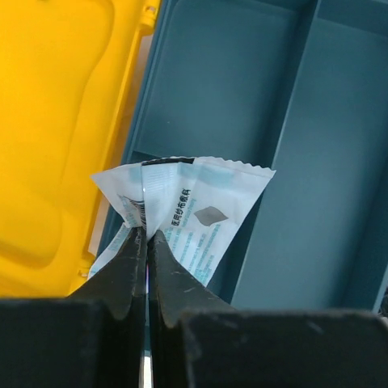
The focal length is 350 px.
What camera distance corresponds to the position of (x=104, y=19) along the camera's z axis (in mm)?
212

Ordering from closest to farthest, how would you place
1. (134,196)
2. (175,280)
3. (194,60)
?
(175,280) → (134,196) → (194,60)

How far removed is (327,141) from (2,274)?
8.39 inches

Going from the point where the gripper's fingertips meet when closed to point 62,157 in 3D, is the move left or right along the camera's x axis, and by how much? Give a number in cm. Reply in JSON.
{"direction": "left", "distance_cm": 6.3}

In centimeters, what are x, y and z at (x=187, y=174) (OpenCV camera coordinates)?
(-0.3, -0.7, 12.6)

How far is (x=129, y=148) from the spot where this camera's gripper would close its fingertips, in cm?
6.2

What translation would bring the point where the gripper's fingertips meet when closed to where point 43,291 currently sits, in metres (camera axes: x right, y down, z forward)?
(-0.071, 0.040, 0.053)

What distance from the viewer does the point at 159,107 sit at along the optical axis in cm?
20.4

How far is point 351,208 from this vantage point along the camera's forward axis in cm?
22.4

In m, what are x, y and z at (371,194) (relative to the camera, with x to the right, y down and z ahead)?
(0.104, 0.000, 0.224)

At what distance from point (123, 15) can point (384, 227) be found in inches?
7.59

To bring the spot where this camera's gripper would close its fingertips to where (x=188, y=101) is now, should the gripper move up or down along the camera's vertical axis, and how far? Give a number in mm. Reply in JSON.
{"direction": "up", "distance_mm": 73}

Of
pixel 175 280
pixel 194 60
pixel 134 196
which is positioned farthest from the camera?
pixel 194 60

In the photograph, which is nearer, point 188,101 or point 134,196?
point 134,196

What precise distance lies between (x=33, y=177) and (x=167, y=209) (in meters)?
0.128

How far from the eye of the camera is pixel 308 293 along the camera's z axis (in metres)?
0.224

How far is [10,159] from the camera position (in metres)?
0.217

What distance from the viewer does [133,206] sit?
0.420ft

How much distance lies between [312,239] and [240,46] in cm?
12.2

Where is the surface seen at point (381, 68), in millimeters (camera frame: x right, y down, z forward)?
(108, -74, 219)

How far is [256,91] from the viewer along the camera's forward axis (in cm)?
20.9

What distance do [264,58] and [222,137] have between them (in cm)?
5.1

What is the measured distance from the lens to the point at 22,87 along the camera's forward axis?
0.701 ft

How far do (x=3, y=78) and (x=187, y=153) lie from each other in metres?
0.132

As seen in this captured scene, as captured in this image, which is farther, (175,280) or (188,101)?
(188,101)

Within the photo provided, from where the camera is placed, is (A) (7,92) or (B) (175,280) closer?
(B) (175,280)

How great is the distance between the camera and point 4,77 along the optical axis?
0.214 metres
